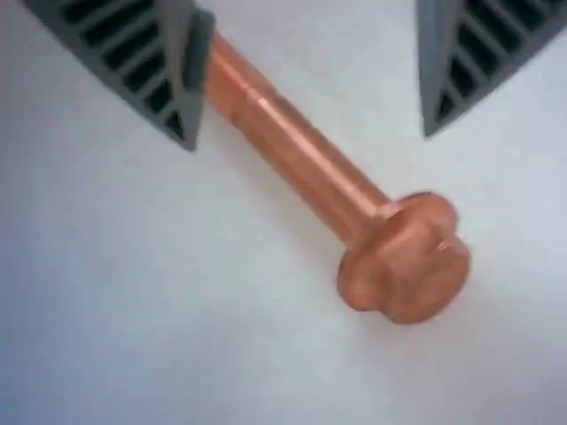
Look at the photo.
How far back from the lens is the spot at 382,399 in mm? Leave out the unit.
207
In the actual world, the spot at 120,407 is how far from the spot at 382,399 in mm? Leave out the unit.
131
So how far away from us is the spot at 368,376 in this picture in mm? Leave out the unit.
202
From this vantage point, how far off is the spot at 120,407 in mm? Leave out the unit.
199
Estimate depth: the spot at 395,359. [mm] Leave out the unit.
200
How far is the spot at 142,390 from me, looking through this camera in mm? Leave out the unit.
197
